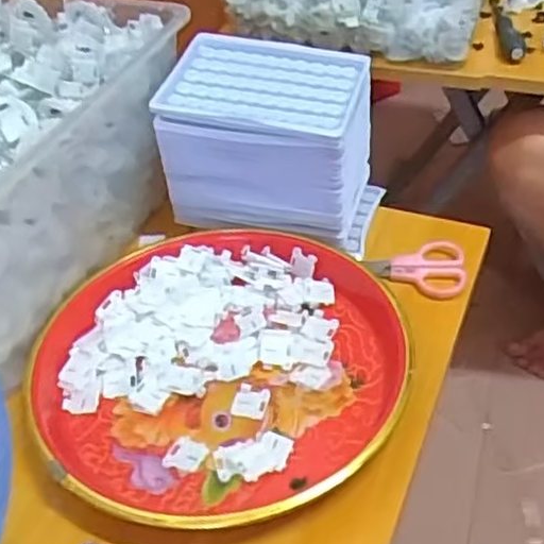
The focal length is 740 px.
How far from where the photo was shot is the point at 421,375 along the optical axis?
1.386 ft

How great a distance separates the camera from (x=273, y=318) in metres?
0.489

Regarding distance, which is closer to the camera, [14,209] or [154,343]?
[14,209]

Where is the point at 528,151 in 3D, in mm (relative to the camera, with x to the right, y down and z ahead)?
(268, -126, 765)

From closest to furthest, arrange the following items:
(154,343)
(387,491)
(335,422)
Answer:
(387,491), (335,422), (154,343)

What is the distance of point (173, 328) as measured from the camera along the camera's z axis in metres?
0.479

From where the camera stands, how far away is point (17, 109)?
43.0 cm

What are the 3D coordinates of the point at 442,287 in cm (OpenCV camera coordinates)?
(11.7, 1.1, 50.9)

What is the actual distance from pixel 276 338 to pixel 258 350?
1.4 cm

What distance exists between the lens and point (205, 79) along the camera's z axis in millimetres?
515

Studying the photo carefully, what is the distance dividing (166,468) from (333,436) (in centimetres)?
9.4

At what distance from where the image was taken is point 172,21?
1.726ft

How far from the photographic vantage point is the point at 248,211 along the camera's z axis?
534 mm

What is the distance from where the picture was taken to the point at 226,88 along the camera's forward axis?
1.662ft

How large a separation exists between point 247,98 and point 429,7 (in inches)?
13.33

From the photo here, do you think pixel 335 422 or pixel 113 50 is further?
pixel 113 50

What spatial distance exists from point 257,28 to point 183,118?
32.0cm

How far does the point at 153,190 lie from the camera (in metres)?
0.580

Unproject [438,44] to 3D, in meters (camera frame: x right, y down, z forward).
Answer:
(0.167, -0.229, 0.734)

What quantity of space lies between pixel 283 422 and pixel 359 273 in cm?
12.1

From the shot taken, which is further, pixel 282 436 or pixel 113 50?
pixel 113 50

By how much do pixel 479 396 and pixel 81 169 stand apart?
739mm

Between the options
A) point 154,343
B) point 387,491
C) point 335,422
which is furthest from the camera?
point 154,343
